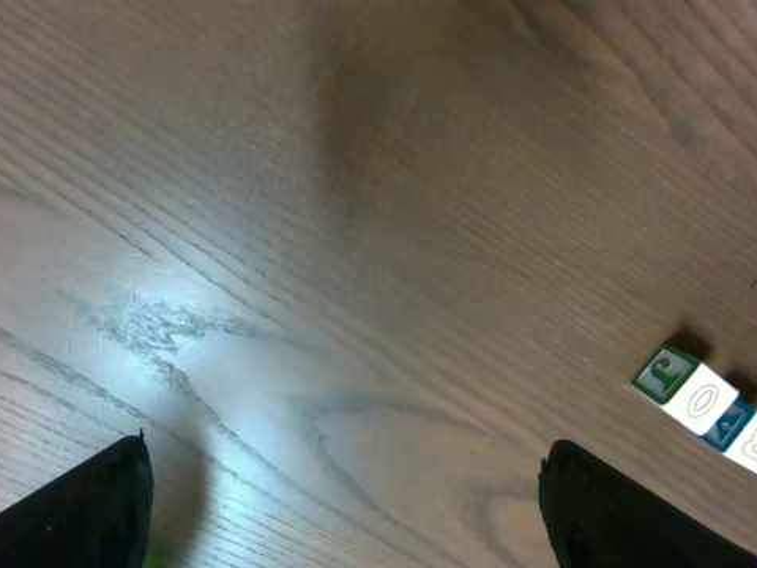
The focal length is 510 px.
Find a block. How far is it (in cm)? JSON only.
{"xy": [682, 385], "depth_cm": 25.8}
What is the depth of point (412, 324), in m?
0.27
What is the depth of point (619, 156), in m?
0.26
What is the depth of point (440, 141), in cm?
24.7
